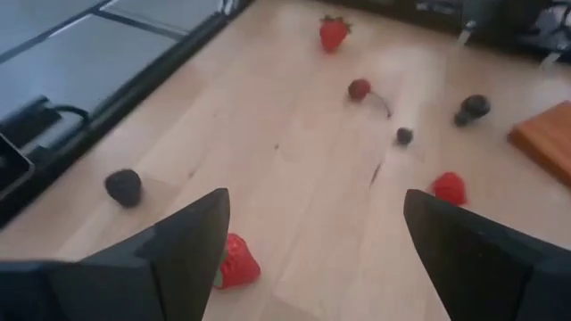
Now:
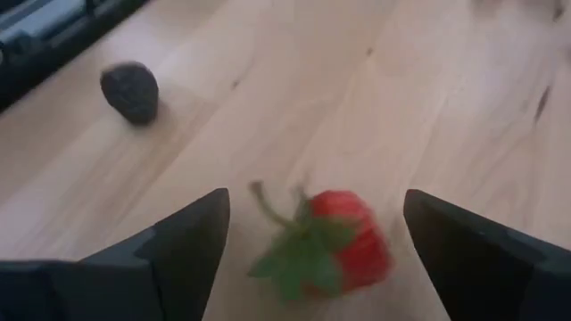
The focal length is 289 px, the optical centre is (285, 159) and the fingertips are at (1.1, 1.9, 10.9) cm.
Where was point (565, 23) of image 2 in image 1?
[393, 121]
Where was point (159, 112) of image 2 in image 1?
[142, 198]
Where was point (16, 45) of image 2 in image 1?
[37, 156]
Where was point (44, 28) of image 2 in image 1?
[54, 142]
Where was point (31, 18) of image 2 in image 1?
[45, 134]
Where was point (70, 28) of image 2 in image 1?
[73, 140]
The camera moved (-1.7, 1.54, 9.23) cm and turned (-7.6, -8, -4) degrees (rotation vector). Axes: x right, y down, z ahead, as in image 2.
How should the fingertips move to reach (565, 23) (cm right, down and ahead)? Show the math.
In image 1: (393, 121)
Lens distortion: small
Corrected for the turn = (393, 121) rotated by (7.6, 8, 4) degrees = (450, 87)
Disparity in x = 450 − 565 = -115 px
Pixels from centre = 450 − 285 = 165 px
Depth = (focal length × move right − pixels from centre × move ahead) / disparity = (289 × (-1.7) − 165 × 9.23) / (-115) = (-491.3 − 1522.95) / (-115) = -2014.25 / (-115) = 17.5 cm
Right of the camera ≈ 17.1 cm
Down from the camera ≈ -8.3 cm
Offset = (right, down, depth) − fingertips = (17.1, -8.3, 17.5) − (1.1, 1.9, 10.9) = (16.0, -10.2, 6.6) cm
Would the fingertips close on that exact spot? no
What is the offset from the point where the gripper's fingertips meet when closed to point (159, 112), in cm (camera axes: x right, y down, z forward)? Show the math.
In image 1: (142, 198)
Lens distortion: small
Corrected for the turn = (142, 198) rotated by (7.6, 8, 4) degrees = (189, 150)
Disparity in y = 150 − 112 = 38 px
Pixels from centre = 150 − 159 = -9 px
Depth = (focal length × move down − pixels from centre × move ahead) / disparity = (289 × 1.54 − (-9) × 9.23) / 38 = (445.06 − (-83.07)) / 38 = 528.13 / 38 = 13.9 cm
Right of the camera = (x − centre x) × depth / focal length = (159 − 285) × 13.9 / 289 = -6.1 cm
Down from the camera = (y − centre y) × depth / focal length = (112 − 159) × 13.9 / 289 = -2.3 cm
Offset = (right, down, depth) − fingertips = (-6.1, -2.3, 13.9) − (1.1, 1.9, 10.9) = (-7.2, -4.2, 3.0) cm
Would the fingertips close on that exact spot? no
